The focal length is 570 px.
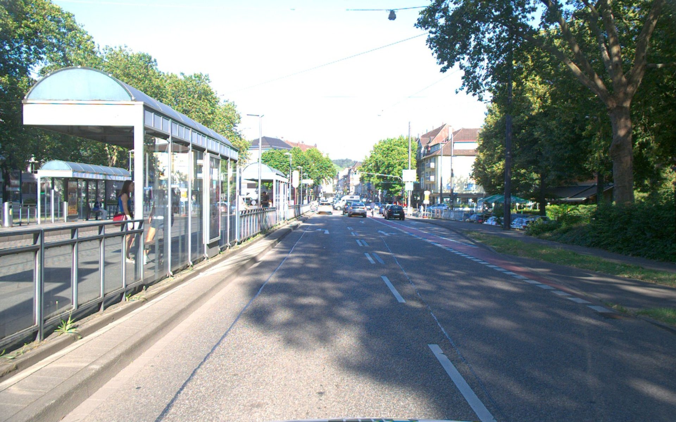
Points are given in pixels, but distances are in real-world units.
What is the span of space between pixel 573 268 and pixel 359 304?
7.51m

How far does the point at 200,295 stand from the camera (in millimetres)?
8331

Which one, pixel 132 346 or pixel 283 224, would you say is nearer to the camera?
pixel 132 346

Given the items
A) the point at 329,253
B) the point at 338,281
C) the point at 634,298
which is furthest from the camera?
the point at 329,253

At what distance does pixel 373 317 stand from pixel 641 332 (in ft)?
11.1

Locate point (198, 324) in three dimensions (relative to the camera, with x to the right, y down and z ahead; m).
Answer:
(-1.82, 1.39, 7.11)

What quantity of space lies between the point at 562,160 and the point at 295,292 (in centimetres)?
3638

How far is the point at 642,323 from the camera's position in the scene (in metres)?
7.76

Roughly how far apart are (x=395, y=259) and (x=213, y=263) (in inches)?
222

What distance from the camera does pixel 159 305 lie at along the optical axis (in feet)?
24.7

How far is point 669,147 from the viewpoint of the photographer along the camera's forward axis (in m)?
29.5

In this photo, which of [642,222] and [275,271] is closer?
[275,271]

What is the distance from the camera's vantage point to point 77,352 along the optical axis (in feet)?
16.8

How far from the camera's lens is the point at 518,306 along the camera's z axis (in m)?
8.64

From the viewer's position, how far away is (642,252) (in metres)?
17.2

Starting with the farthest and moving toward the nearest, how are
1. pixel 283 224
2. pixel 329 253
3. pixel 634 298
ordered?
pixel 283 224
pixel 329 253
pixel 634 298

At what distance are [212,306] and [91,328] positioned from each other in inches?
103

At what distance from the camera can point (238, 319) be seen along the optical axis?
747 cm

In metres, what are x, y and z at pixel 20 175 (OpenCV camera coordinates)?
(-27.45, -2.62, 48.39)

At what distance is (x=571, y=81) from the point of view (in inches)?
1021

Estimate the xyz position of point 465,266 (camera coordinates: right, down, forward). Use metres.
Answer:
(3.07, 1.41, 14.25)

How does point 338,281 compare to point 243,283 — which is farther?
point 338,281

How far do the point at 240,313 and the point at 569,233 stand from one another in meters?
19.3
